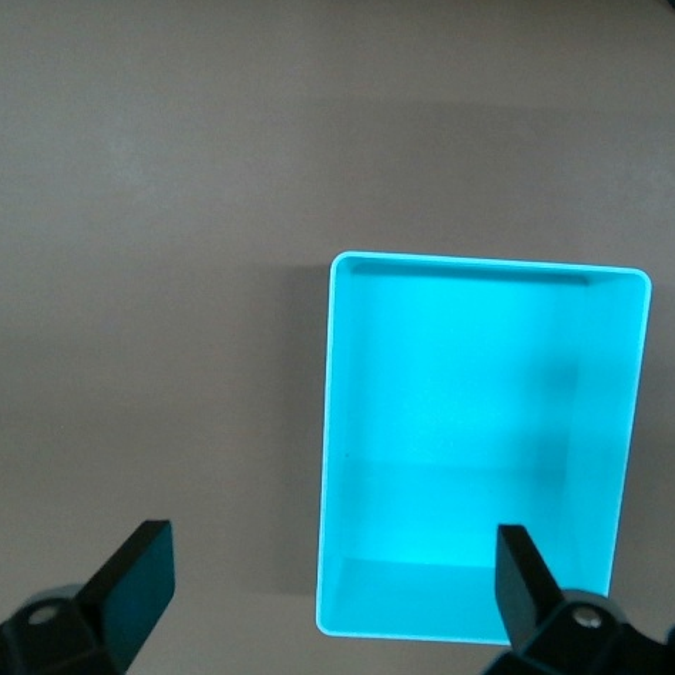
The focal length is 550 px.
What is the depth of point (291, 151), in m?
0.49
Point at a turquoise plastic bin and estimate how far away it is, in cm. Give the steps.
Position in the image: (482, 376)
Edges: (472, 640), (491, 261)
Span in pixels = sqrt((491 - 472)^2 + (640 - 261)^2) = 379 px
Physical span: about 32.4 cm
Depth = focal length * physical span / span in pixels = 550 * 32.4 / 379 = 47.0 cm
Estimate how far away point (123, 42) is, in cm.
47.8
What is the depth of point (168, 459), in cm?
54.0
